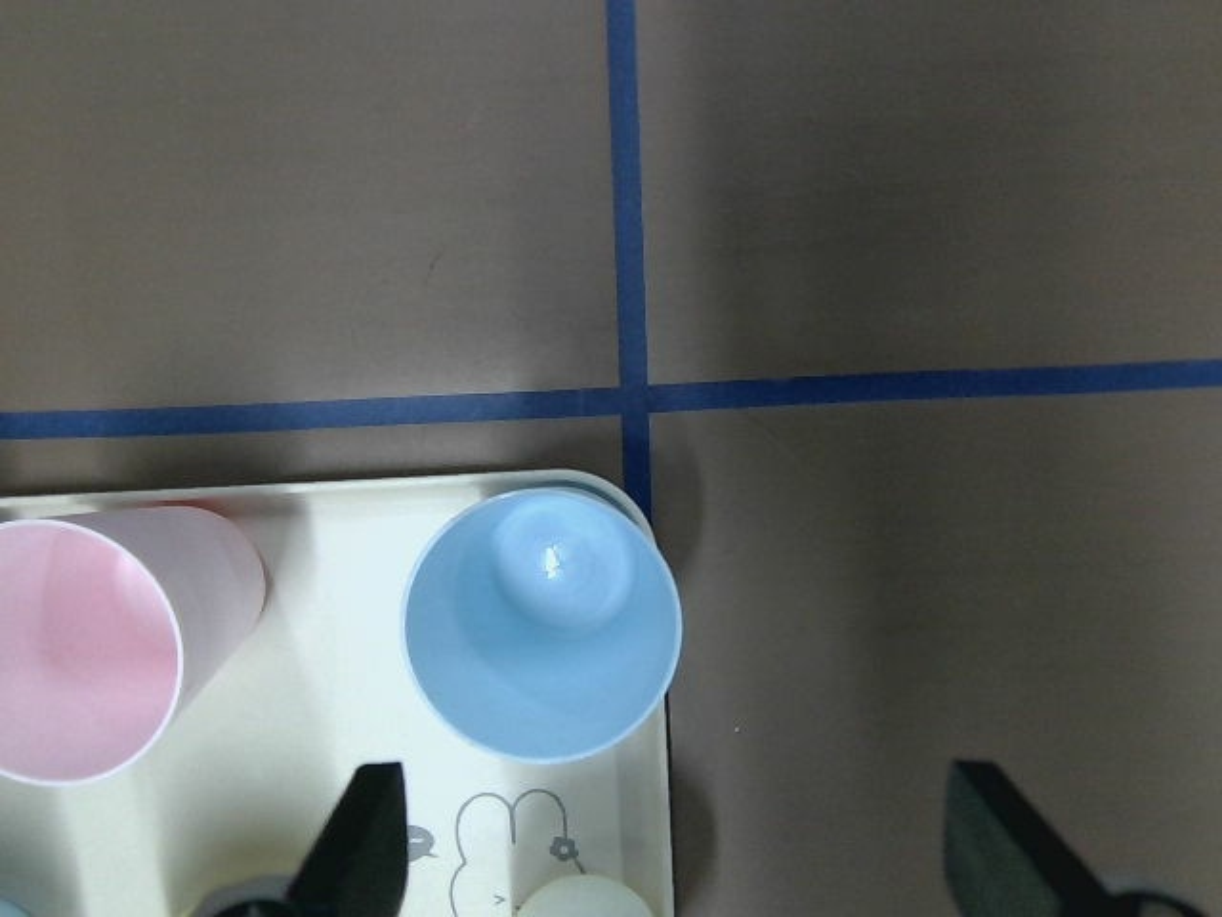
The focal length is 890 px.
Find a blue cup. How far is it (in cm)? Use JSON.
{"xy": [541, 606], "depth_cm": 32.1}
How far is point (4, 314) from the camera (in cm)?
31.1
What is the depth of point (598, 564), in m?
0.32
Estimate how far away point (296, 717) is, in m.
0.33
